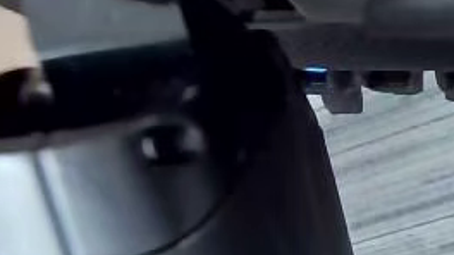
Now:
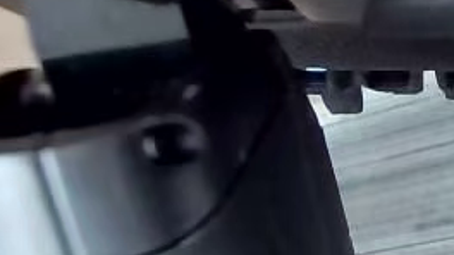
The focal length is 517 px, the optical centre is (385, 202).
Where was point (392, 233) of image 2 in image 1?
hidden
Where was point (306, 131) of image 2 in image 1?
on the gripper
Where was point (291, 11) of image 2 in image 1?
on the gripper
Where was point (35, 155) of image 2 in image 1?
on the gripper
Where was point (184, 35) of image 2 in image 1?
on the gripper
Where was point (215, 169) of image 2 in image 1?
on the gripper
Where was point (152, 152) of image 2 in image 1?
on the gripper
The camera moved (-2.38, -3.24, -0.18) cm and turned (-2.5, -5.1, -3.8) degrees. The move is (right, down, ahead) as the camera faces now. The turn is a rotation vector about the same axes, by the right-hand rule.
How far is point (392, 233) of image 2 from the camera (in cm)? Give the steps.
Same point in image 1: hidden, so can't triangulate
Estimated depth ≈ 67.5 cm
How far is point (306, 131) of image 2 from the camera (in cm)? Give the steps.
Same point in image 1: it moves with the camera, so can't triangulate
Estimated depth ≈ 6.6 cm
